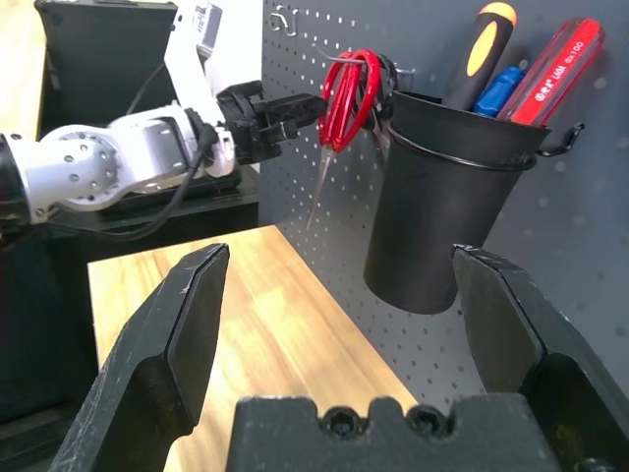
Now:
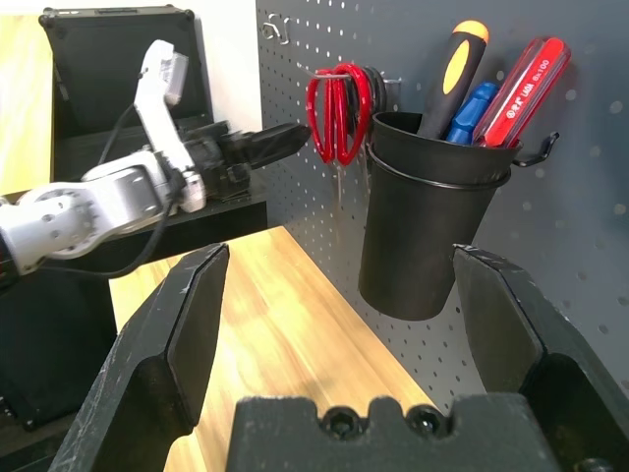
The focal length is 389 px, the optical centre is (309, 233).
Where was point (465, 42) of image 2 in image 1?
[493, 23]
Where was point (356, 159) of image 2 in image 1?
[358, 154]
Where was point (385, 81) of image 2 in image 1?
[398, 70]
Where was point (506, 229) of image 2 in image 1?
[519, 226]
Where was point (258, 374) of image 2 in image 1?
[244, 374]
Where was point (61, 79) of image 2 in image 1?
[53, 67]
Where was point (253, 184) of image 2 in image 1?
[244, 185]
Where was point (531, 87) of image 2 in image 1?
[563, 69]
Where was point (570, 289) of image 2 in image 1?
[586, 290]
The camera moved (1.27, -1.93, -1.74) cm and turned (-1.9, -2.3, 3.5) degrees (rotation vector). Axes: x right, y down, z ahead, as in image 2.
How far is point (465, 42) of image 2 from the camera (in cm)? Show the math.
Same point in image 1: (493, 23)
Lens distortion: small
Corrected for the turn = (493, 23) rotated by (1.9, 2.3, -3.5) degrees = (502, -10)
Disparity in y = -10 − 42 = -52 px
Pixels from centre = -10 − 233 = -243 px
Depth = (focal length × move down − pixels from centre × move ahead) / disparity = (389 × (-1.93) − (-243) × (-1.74)) / (-52) = (-750.77 − 422.82) / (-52) = -1173.59 / (-52) = 22.6 cm
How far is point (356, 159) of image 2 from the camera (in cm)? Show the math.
Same point in image 1: (358, 154)
Lens distortion: small
Corrected for the turn = (358, 154) rotated by (1.9, 2.3, -3.5) degrees = (369, 137)
Disparity in y = 137 − 159 = -22 px
Pixels from centre = 137 − 233 = -96 px
Depth = (focal length × move down − pixels from centre × move ahead) / disparity = (389 × (-1.93) − (-96) × (-1.74)) / (-22) = (-750.77 − 167.04) / (-22) = -917.81 / (-22) = 41.7 cm
